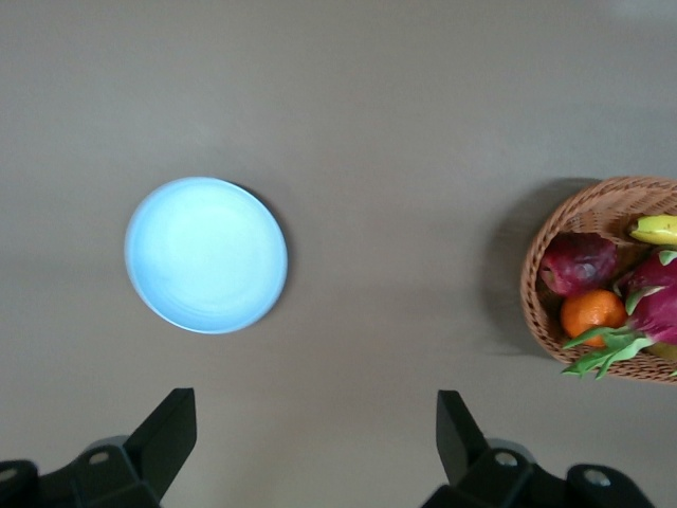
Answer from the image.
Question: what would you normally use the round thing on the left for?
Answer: it's normally used for serving or holding food.

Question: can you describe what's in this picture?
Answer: a light blue plate and a wicker basket of colorful fruit sit on a plain grey surface, with two black gripper fingers showing at the bottom.

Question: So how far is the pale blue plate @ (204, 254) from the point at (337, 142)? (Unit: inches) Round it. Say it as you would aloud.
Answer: Nine inches.

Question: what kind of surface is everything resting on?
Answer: it's all on a smooth, plain grey surface.

